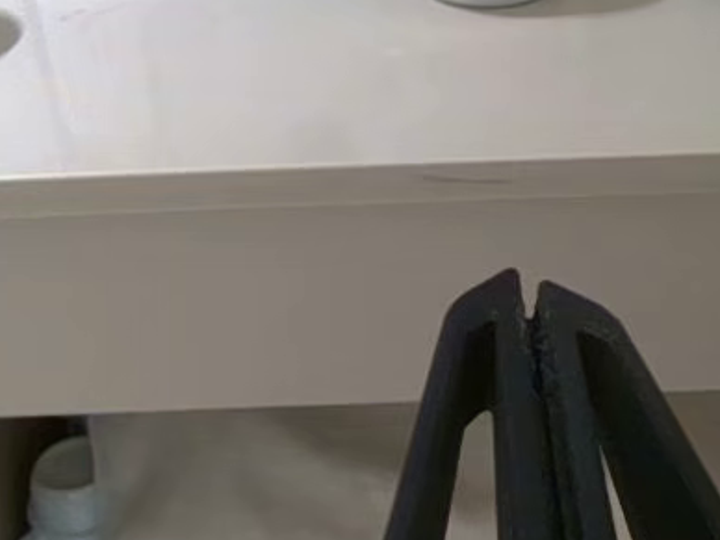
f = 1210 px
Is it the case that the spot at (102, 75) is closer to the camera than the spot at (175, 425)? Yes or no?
Yes.

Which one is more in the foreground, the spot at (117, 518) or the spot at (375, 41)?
spot at (375, 41)

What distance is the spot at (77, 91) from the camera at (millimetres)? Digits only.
452

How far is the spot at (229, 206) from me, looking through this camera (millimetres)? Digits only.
402

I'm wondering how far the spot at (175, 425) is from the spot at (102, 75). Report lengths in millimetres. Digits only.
312

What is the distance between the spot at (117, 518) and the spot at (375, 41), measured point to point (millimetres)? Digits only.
376

